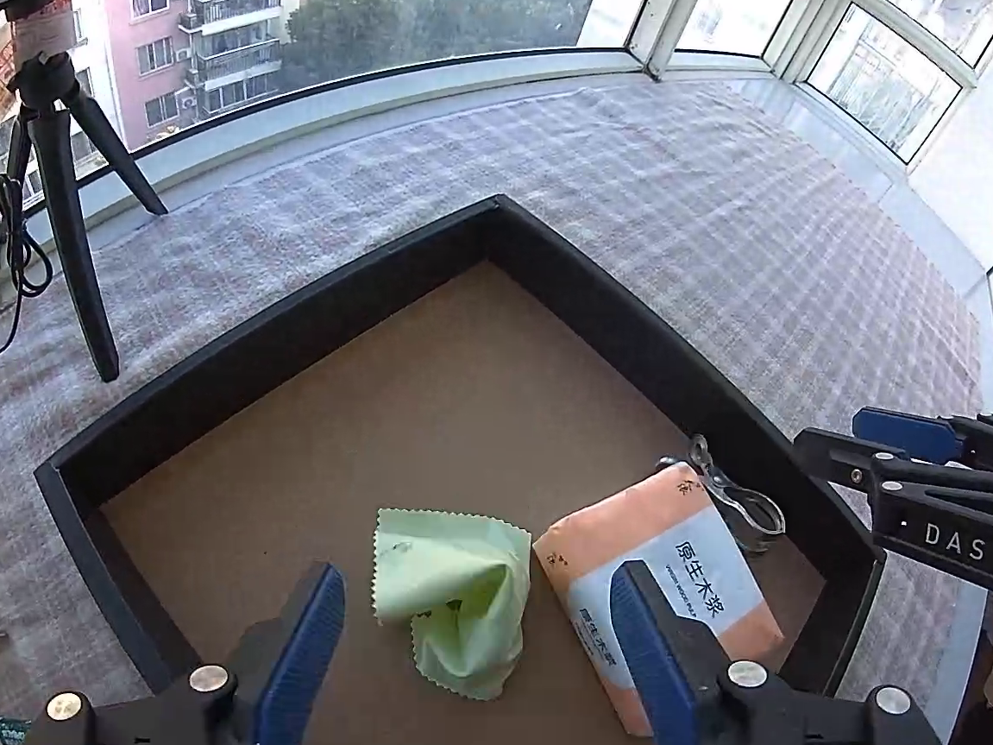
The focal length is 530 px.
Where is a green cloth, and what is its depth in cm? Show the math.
Pixel: (455, 576)
Endpoints: (373, 597), (523, 612)
Apparent size = √((523 - 373)² + (612 - 597)²) = 151 px
Physical size ≈ 6.4 cm
Distance from the camera = focal length · physical size / apparent size = 530 · 6.4 / 151 = 22.5 cm
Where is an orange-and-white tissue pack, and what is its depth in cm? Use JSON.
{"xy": [666, 521], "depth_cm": 23.2}
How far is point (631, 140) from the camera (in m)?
0.517
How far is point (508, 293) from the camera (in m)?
0.349
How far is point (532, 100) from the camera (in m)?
0.516
